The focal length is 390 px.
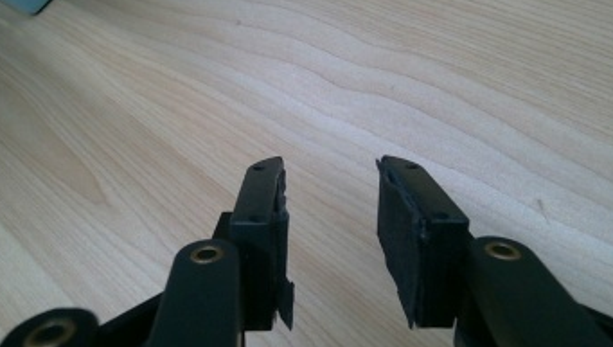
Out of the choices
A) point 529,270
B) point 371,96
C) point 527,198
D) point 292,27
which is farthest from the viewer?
point 292,27

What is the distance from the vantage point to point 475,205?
0.503 ft

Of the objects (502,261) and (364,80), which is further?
(364,80)

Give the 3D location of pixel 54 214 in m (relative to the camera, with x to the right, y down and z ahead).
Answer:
(-0.118, 0.019, 0.181)

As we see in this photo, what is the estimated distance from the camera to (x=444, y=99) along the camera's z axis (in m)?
0.17

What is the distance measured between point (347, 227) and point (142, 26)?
0.534 feet

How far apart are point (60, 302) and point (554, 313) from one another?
0.594 ft

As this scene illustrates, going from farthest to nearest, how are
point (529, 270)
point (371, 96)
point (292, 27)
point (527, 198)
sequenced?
point (292, 27) → point (371, 96) → point (527, 198) → point (529, 270)

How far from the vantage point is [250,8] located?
0.684 ft

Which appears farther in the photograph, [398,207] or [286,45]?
[286,45]

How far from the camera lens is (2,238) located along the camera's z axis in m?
0.18

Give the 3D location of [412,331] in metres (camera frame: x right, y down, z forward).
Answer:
(0.037, 0.056, 0.140)

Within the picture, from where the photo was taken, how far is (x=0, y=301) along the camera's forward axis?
0.557ft

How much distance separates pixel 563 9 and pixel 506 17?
0.03 metres

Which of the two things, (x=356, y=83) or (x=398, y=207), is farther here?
(x=356, y=83)

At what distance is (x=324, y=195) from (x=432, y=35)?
0.305 feet

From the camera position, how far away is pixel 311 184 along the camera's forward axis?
0.17 metres

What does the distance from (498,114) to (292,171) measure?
0.09 m

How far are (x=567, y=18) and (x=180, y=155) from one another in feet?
0.61

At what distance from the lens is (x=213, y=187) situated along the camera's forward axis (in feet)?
0.57

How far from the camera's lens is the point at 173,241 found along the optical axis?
0.17m

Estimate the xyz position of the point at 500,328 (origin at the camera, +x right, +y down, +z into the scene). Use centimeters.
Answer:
(2.7, 2.2, 5.6)

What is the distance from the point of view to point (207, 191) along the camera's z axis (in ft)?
0.57
